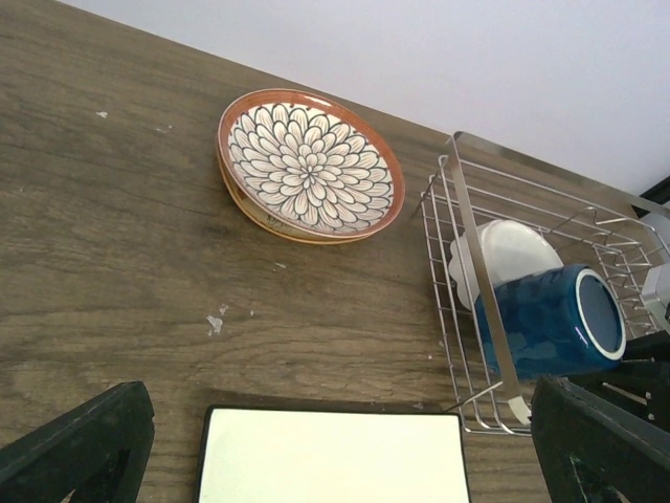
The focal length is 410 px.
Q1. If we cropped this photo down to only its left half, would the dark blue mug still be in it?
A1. No

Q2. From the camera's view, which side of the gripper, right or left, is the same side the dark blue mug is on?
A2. Right

